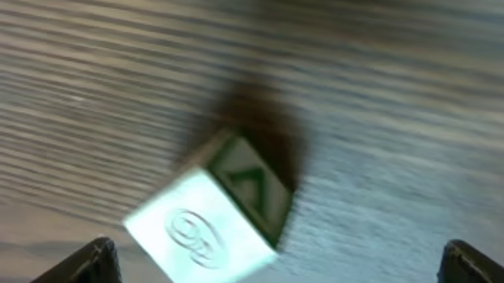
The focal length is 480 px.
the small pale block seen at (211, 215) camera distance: 11 centimeters
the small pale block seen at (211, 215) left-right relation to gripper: Left
